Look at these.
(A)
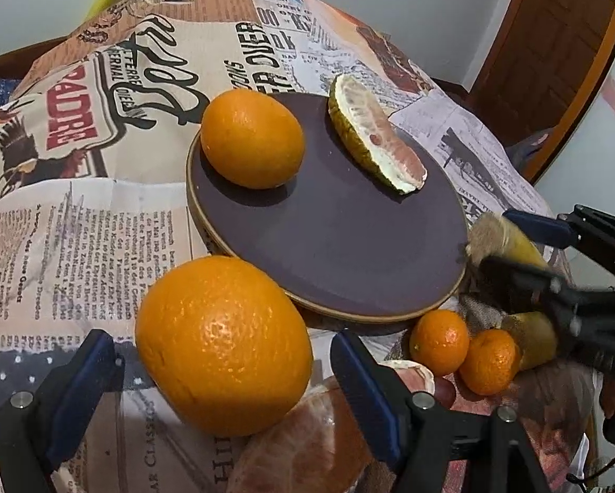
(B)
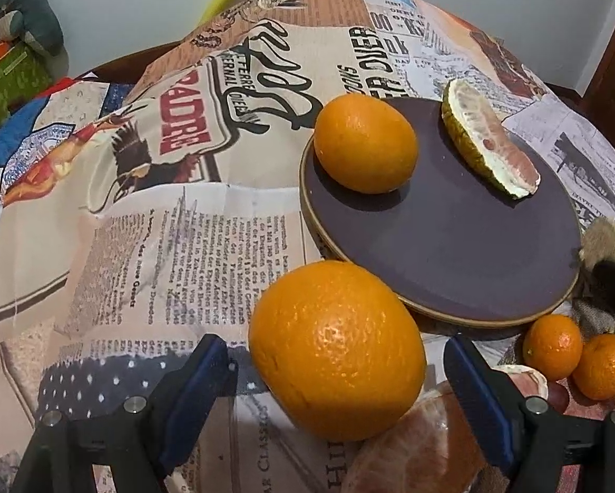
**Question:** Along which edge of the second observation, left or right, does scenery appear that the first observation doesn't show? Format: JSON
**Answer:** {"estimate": "left"}

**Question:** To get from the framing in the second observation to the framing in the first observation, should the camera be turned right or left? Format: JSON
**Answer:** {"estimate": "right"}

